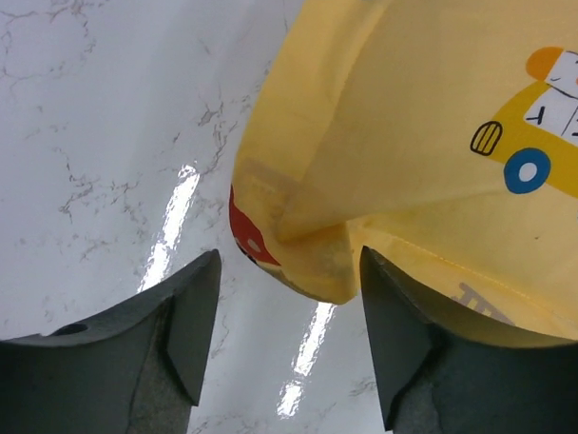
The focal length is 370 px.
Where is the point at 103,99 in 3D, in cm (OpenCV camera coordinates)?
(-10.8, -6.8, 21.4)

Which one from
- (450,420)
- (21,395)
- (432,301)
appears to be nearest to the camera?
(21,395)

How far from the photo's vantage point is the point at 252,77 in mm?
223

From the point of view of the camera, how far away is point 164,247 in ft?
0.742

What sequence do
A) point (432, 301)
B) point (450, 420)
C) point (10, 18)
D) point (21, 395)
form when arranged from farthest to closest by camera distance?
point (10, 18) → point (432, 301) → point (450, 420) → point (21, 395)

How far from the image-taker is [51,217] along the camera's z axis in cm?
21.7

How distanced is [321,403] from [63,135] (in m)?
0.231

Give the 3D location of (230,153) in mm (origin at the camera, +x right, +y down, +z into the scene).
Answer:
(-35, -38, 226)

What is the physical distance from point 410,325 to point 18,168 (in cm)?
22.8

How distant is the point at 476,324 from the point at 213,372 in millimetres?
198

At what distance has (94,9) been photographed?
209mm

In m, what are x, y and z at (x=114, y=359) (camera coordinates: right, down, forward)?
(-0.032, 0.026, 0.068)

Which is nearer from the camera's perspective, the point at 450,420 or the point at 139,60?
the point at 450,420

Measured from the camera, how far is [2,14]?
0.204 m

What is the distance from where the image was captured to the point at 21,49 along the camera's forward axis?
207 mm

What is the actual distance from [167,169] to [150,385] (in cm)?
15.9

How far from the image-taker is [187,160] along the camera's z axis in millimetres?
223

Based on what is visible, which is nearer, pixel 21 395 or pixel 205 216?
pixel 21 395

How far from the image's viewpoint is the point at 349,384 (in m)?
0.249

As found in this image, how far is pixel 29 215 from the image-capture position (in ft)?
0.706

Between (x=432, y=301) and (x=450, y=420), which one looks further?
(x=432, y=301)

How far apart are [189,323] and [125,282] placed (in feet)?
0.443

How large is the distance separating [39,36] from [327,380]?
270 mm
